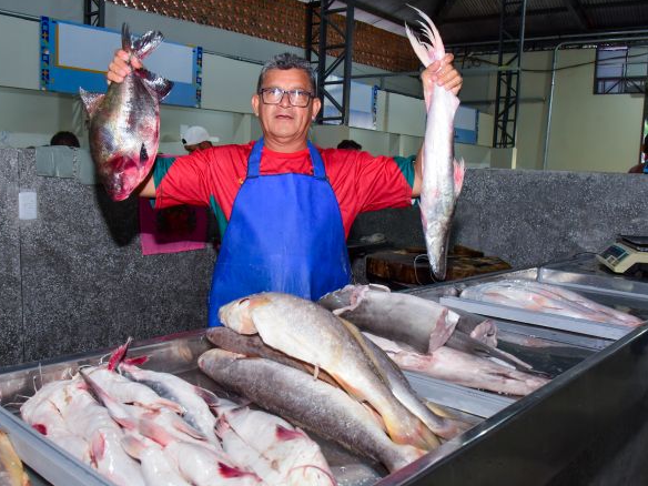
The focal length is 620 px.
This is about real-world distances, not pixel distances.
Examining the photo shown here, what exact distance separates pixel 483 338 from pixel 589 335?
486mm

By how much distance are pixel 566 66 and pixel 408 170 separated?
17758mm

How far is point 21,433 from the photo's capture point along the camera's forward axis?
117cm

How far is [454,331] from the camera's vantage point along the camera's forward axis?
1.92 metres

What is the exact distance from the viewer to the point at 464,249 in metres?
4.69

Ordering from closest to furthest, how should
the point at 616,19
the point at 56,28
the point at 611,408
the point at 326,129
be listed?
the point at 611,408 → the point at 56,28 → the point at 326,129 → the point at 616,19

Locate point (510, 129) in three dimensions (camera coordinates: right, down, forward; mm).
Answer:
(5569, -3399, 18505)

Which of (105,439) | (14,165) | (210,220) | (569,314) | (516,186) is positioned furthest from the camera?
(516,186)

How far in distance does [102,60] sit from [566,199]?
20.2ft

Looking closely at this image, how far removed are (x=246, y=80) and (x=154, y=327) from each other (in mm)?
7267

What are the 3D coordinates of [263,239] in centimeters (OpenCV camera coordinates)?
(-24, -2, 245)

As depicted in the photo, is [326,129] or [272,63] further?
[326,129]

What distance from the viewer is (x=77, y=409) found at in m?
1.23

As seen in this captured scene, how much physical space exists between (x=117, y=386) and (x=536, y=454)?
0.94 meters

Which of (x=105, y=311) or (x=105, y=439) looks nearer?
(x=105, y=439)

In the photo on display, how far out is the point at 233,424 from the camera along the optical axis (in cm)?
126

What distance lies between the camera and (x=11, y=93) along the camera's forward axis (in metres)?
7.52

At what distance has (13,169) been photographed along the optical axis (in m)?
2.79

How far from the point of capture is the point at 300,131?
8.09 ft

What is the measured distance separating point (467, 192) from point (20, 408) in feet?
13.5

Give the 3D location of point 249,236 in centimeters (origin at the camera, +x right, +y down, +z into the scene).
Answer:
(-30, -2, 245)

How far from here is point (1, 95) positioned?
745 cm
